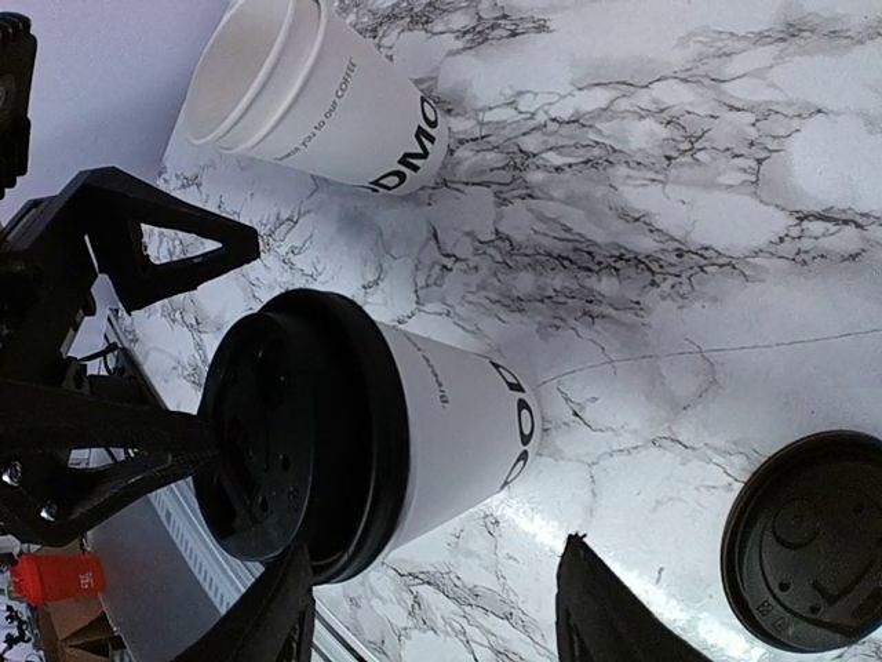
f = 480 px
If one person said the black lid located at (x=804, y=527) is left of the lidless white cup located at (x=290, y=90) and another said the lidless white cup is left of the black lid, which claim would be right, the first claim or the second claim? Return JSON. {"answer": "the second claim"}
If the lidless white cup had been mistakenly moved to exactly where the black lid is, which way would it need to go back in the image, right or left? Return JSON. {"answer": "left"}
